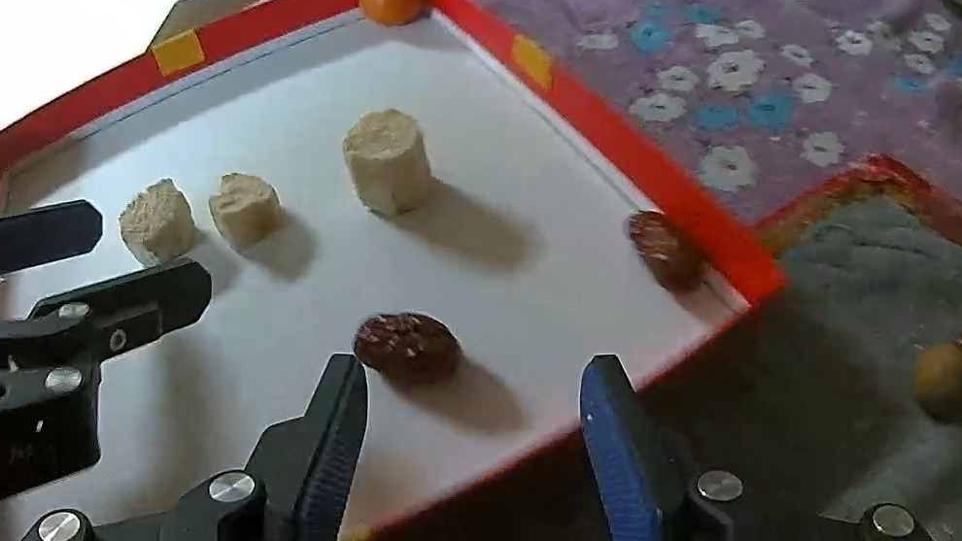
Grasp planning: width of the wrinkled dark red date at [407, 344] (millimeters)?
18 mm
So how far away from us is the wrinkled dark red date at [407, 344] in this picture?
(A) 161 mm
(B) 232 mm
(A)
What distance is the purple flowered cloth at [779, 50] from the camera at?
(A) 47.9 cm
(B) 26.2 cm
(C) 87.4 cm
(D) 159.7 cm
(B)
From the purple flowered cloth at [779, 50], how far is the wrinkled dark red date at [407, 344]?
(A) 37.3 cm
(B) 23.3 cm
(B)
